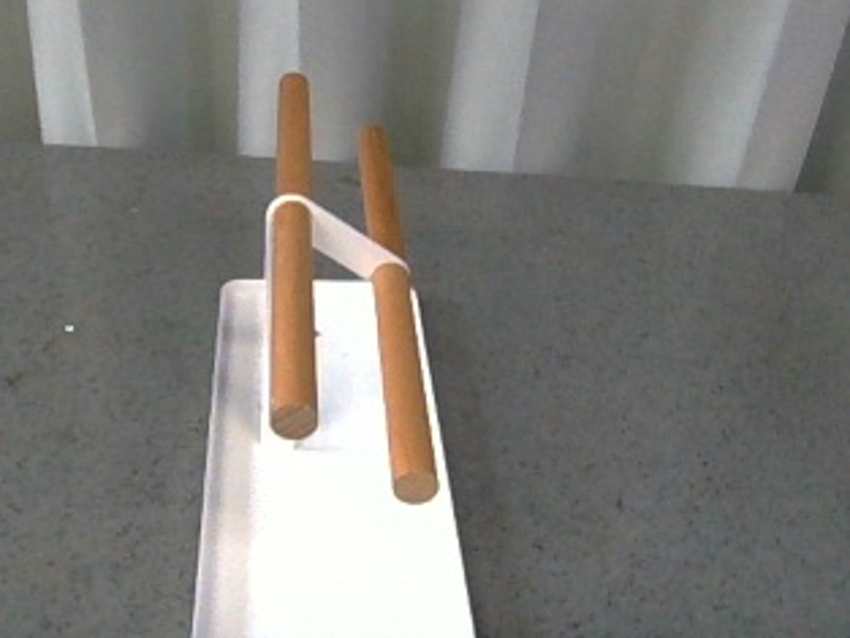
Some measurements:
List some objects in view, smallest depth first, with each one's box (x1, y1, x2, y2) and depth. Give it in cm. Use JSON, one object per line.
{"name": "brown wooden rod", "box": [266, 73, 318, 440], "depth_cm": 33.4}
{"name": "brown wooden rod", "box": [358, 125, 440, 505], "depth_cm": 36.3}

